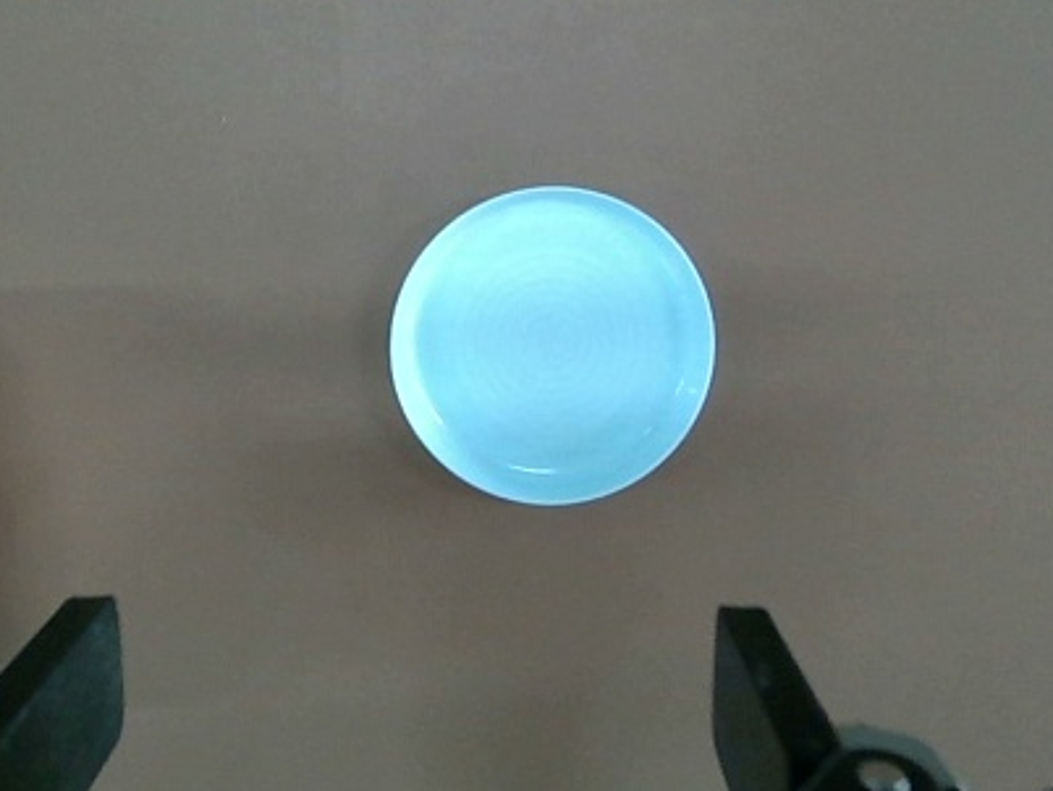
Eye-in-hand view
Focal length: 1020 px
1. Teleop here, how wide is the light blue plate so I can set the jaws?
7.3 inches.
